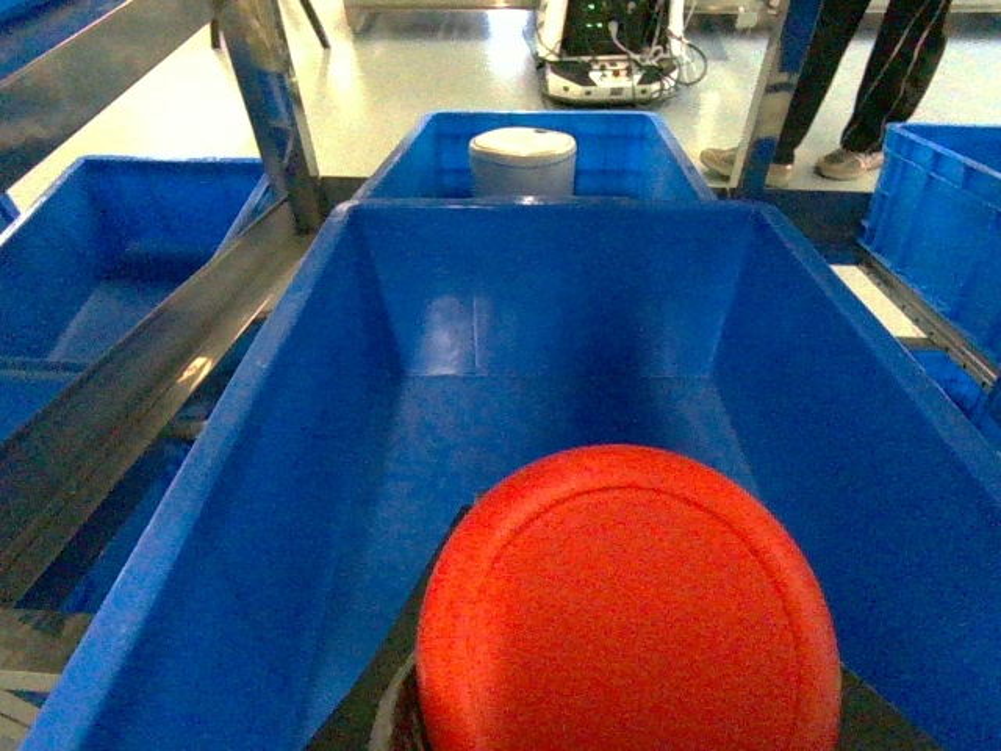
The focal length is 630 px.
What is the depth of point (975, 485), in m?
0.27
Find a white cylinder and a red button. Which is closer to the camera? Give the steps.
White cylinder: pixel (523, 161), depth ≈ 80.6 cm
Red button: pixel (626, 604), depth ≈ 6.1 cm
Depths: 6.1 < 80.6
Closer to the camera: red button
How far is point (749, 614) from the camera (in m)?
0.06
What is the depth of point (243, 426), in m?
0.29
